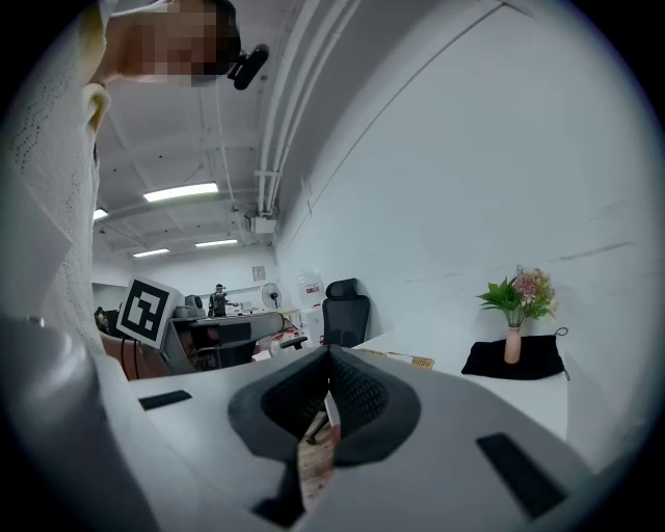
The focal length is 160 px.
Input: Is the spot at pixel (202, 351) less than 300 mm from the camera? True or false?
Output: true
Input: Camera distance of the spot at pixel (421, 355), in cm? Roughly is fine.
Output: about 56 cm
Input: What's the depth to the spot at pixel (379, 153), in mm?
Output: about 849 mm
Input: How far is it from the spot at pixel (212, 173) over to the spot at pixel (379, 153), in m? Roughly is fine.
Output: about 2.98 m
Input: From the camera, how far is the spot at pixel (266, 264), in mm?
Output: about 4819 mm
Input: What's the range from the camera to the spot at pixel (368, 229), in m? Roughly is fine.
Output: about 1.07 m
